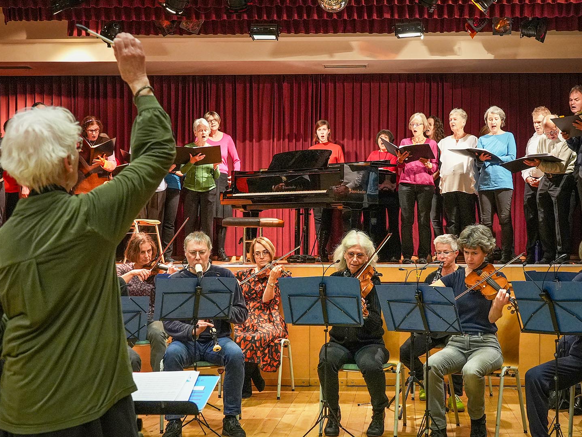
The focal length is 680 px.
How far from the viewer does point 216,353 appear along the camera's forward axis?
196 inches

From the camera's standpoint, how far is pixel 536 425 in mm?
4192

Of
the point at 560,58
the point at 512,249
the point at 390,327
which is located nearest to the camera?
the point at 390,327

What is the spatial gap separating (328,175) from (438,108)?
3495mm

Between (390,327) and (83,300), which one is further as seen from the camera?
(390,327)

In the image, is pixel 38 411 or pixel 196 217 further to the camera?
pixel 196 217

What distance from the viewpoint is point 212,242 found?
29.1ft

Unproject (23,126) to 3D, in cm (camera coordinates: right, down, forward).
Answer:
(-65, -22, 165)

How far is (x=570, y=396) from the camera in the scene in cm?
443

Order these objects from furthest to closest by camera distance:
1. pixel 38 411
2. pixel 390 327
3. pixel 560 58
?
1. pixel 560 58
2. pixel 390 327
3. pixel 38 411

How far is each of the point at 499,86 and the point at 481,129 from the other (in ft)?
5.87

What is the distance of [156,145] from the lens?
68.1 inches

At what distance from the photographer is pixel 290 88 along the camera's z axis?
9931 millimetres

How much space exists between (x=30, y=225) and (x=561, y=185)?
251 inches

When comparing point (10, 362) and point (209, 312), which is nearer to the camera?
point (10, 362)

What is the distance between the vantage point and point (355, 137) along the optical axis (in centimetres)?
990

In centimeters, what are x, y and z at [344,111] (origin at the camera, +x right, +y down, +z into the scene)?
(78, -154, 990)

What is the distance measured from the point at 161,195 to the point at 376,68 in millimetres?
3574

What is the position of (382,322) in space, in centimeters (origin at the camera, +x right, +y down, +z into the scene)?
(65, 74, 493)

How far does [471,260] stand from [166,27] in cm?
474

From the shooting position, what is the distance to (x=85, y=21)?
25.4 ft

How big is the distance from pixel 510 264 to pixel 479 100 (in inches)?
142

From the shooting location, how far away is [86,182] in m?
7.10
